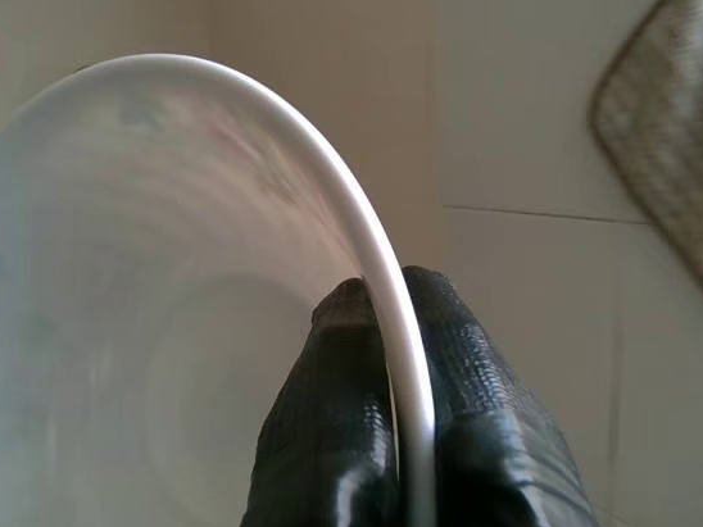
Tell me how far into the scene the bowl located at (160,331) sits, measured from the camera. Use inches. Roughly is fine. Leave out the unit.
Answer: 6
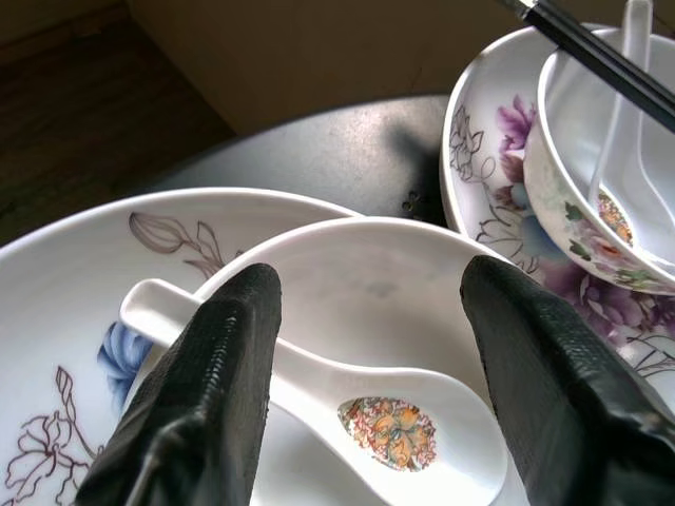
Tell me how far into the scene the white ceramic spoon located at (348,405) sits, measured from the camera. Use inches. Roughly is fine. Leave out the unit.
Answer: 6
